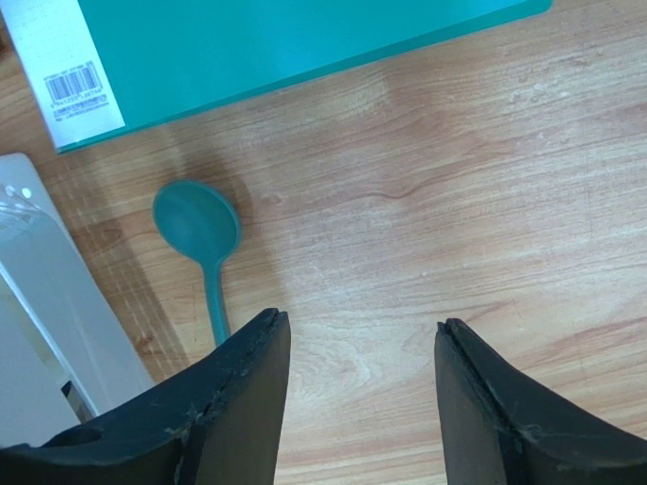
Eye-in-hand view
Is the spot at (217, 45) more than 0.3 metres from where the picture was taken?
no
